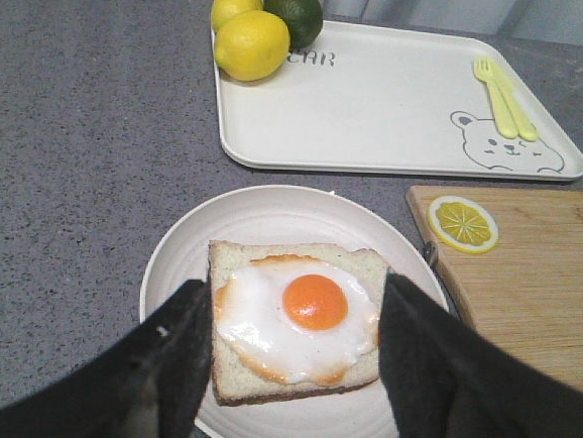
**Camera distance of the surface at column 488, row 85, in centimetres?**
59.2 cm.

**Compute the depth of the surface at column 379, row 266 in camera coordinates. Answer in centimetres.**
About 35.5 cm from the camera.

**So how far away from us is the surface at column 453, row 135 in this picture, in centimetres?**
About 51.7 cm from the camera.

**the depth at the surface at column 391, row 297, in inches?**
4.3 in.

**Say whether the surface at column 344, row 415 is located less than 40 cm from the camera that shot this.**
yes

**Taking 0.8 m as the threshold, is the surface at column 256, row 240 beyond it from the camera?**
no

